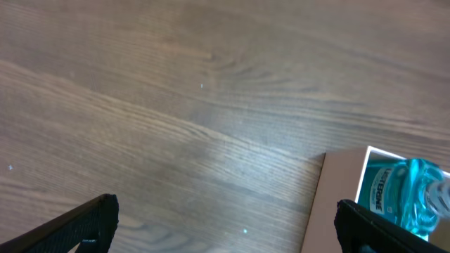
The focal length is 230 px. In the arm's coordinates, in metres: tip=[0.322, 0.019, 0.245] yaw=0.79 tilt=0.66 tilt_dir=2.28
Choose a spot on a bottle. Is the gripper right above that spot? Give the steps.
Bottle: pixel (405, 188)
Going straight down, the gripper lands at: (212, 184)
Gap right in the picture ≈ 0.190 m
Gap up in the picture ≈ 0.002 m
Picture right, in the arm's axes = (cos(yaw), sin(yaw)) = (cos(0.79), sin(0.79)) = (0.704, 0.710)
Picture up, in the arm's axes = (-sin(yaw), cos(yaw)) = (-0.710, 0.704)
Move = gap right * picture right + gap up * picture up = 0.190 * (0.704, 0.710) + 0.002 * (-0.710, 0.704) = (0.132, 0.136) m
New position = tip + move = (0.322, 0.019) + (0.132, 0.136) = (0.454, 0.155) m
Distance to move = sqrt(0.132^2 + 0.136^2) = 0.190 m
Lined up (within 0.02 m)? 0.190 >= 0.02, so no
